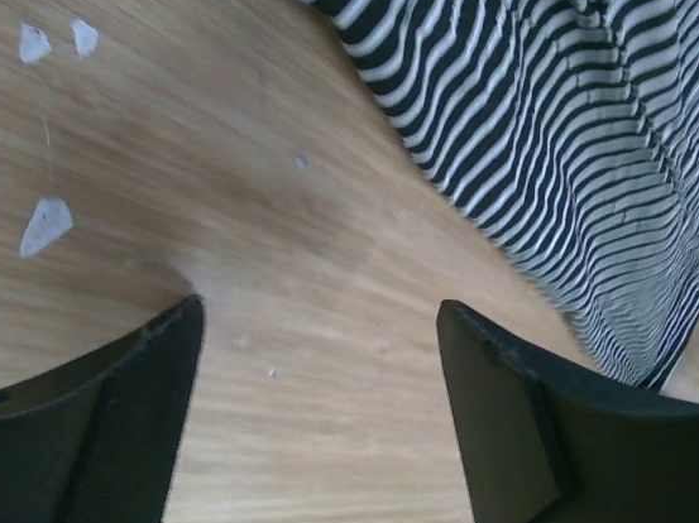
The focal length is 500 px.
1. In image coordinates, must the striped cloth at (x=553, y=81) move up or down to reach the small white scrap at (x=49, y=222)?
down
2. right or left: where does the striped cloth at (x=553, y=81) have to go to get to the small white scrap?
left
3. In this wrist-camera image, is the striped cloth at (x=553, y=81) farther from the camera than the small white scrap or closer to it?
farther
